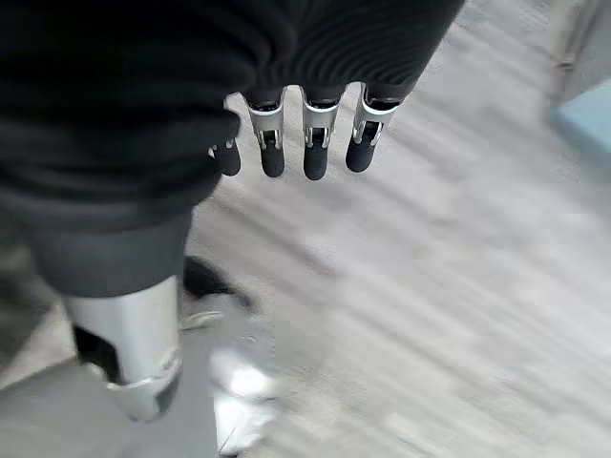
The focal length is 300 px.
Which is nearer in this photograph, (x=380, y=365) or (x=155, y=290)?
(x=155, y=290)

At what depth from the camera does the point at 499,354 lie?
0.663 meters

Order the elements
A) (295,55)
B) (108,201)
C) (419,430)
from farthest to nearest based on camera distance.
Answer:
(419,430), (295,55), (108,201)

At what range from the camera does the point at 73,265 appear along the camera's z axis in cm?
5.8

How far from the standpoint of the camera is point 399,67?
0.096 metres

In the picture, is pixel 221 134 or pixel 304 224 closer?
pixel 221 134

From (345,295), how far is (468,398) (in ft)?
1.128

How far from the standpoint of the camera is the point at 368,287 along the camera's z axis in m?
0.643

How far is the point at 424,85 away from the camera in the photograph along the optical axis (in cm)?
71.3

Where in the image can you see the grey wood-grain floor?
(457, 285)

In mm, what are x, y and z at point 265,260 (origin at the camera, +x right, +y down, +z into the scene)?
(-50, 33, 621)

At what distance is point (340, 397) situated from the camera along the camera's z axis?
61.2cm

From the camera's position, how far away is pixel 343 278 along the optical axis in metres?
0.638

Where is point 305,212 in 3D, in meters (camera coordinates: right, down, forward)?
(0.034, -0.068, 0.643)

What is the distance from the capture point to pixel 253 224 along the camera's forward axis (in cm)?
62.5

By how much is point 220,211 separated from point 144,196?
0.580 meters

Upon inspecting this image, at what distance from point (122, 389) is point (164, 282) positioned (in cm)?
3.7

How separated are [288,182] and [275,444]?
522 millimetres
